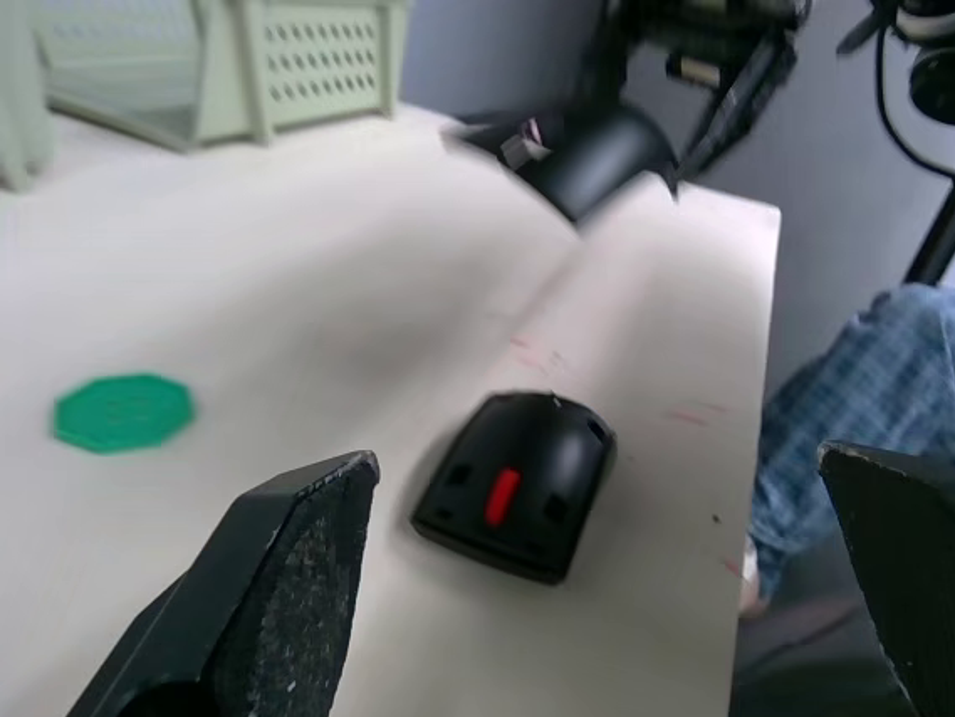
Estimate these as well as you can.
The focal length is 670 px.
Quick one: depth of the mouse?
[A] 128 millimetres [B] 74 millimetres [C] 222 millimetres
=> [C]
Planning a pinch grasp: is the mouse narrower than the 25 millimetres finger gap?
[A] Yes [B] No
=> [B]
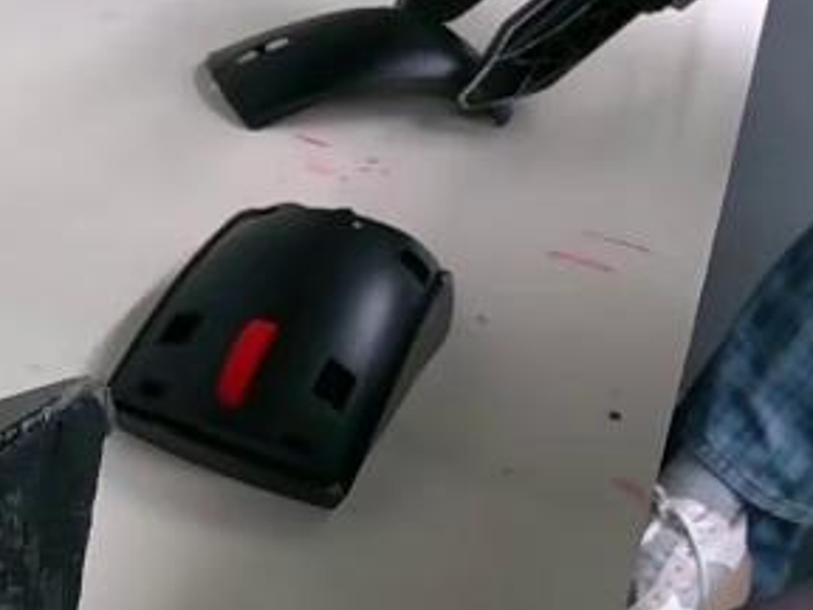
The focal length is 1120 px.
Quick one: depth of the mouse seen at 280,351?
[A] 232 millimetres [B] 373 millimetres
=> [A]
